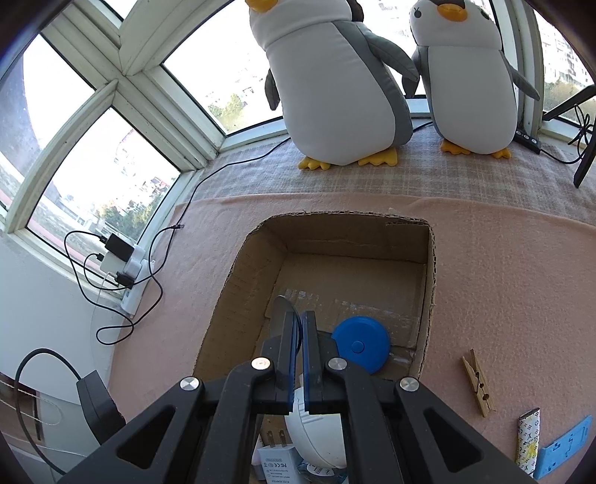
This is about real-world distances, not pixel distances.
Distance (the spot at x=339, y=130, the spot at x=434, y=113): 125 mm
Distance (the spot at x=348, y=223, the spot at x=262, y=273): 105 mm
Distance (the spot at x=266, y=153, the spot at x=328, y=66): 259 mm
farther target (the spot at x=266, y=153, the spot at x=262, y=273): The spot at x=266, y=153
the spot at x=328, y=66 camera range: 184 mm
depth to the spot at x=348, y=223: 186 mm
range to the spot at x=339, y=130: 250 mm
